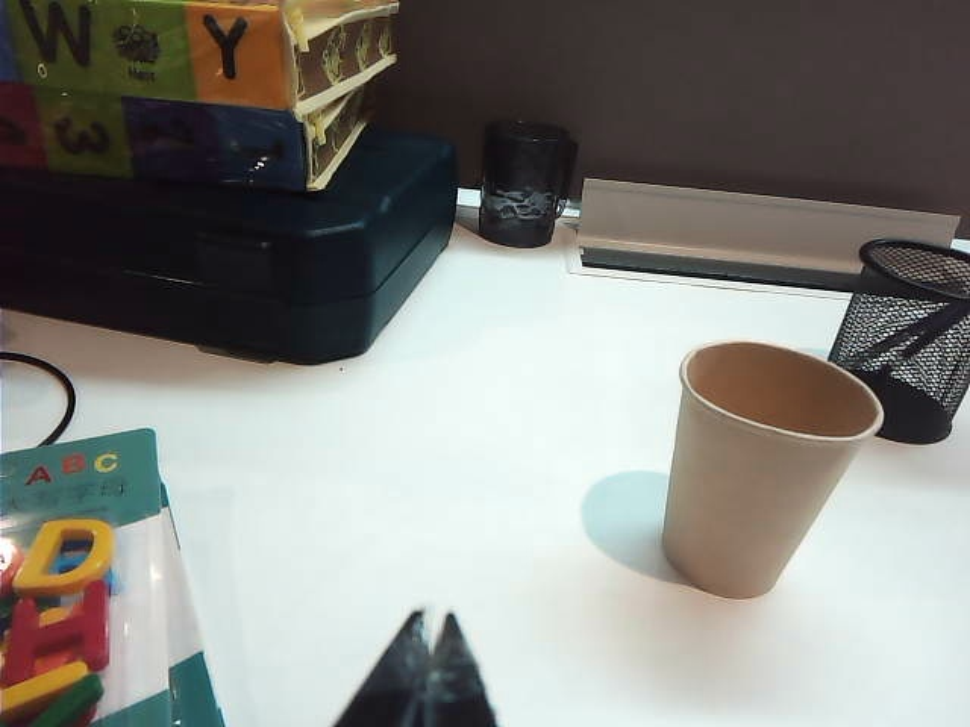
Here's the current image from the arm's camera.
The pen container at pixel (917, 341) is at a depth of 391 millimeters.
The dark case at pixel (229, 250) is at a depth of 392 millimeters.
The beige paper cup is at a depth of 253 millimeters.
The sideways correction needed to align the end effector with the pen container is 244 millimeters to the right.
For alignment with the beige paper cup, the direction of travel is right.
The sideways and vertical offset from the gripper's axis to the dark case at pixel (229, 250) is 146 millimeters to the left and 54 millimeters down.
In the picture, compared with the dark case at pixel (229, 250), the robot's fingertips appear lower.
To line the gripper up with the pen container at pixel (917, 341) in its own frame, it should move 244 millimeters to the right and 98 millimeters down.
